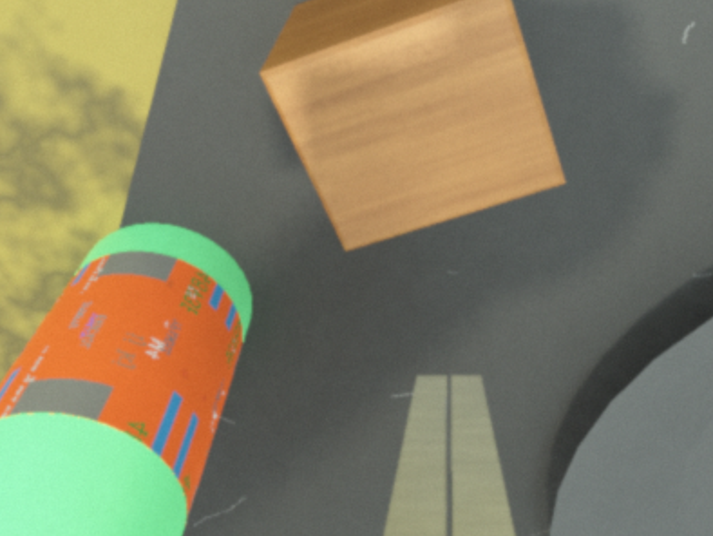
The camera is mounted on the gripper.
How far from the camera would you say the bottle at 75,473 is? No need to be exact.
Approx. 16 centimetres
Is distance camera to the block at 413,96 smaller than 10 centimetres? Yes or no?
No
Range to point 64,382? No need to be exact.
Approx. 18 centimetres
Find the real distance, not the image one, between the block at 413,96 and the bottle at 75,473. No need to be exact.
Approx. 10 centimetres
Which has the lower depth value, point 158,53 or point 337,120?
Point 337,120
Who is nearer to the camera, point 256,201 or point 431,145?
Point 431,145
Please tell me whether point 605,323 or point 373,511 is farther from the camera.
Point 373,511
